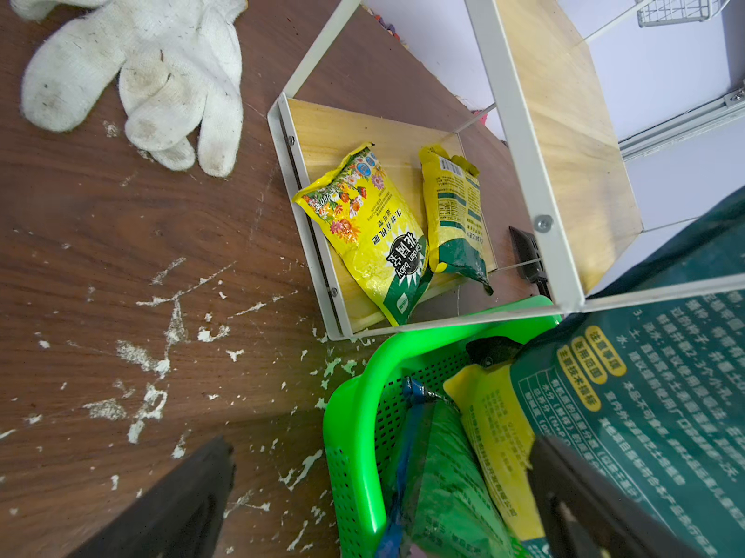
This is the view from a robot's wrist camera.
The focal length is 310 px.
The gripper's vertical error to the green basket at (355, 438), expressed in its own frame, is 2.6 in down.
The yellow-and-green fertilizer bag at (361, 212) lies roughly 7.6 in from the fingertips.
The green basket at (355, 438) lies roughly 3.3 in from the fingertips.
